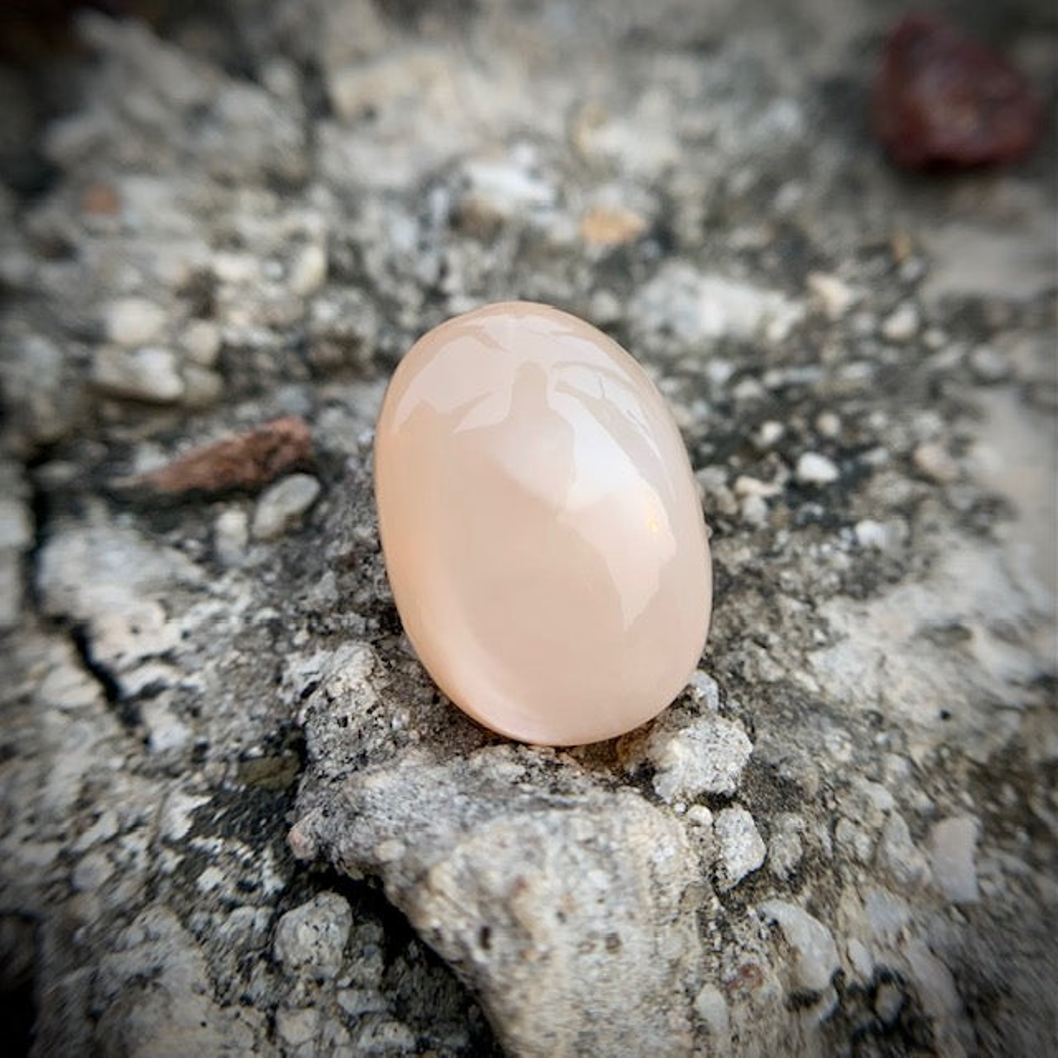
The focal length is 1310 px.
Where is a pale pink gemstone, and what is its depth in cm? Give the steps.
Position in the image: (541, 526)
Endpoints: (478, 311), (600, 738)
Size in the image = √((600 − 478)² + (738 − 311)²) = 444 px
Actual size ≈ 1.7 cm
Depth = focal length × actual size / size in the image = 1310 × 1.7 / 444 = 5.0 cm
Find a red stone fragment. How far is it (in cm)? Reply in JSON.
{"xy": [233, 462], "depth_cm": 6.0}
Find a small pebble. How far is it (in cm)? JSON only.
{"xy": [951, 100], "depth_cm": 7.1}
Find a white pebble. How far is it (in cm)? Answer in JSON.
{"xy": [698, 757], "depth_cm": 5.1}
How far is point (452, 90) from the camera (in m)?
0.072
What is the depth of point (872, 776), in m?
0.053
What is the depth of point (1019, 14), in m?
0.078
